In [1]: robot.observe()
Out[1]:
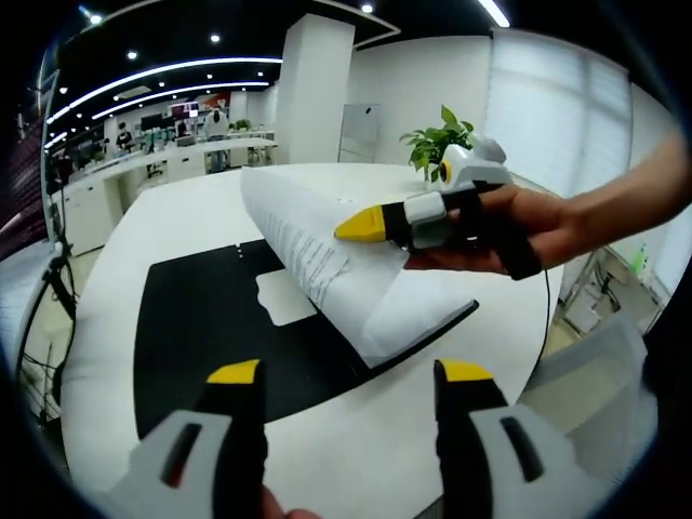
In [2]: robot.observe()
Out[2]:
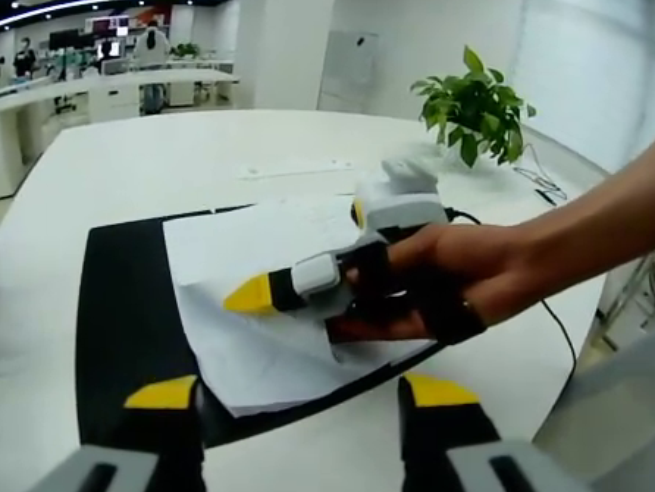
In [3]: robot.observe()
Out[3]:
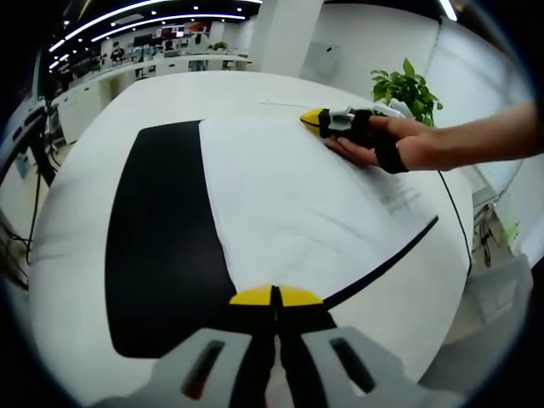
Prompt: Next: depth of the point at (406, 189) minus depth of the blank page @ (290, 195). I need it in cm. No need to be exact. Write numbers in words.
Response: seven centimetres

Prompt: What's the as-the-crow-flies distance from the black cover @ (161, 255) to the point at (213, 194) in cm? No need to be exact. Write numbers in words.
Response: eight centimetres

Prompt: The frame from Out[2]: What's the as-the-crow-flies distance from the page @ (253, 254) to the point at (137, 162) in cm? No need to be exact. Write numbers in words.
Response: thirty-nine centimetres

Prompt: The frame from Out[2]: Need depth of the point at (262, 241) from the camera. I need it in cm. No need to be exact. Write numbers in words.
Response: thirty-eight centimetres

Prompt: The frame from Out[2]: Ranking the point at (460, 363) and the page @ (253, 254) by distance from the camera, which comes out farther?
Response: the page @ (253, 254)

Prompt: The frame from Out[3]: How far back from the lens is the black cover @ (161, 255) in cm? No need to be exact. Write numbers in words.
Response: twelve centimetres

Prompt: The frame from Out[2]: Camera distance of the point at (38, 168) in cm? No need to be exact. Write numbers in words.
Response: forty-five centimetres

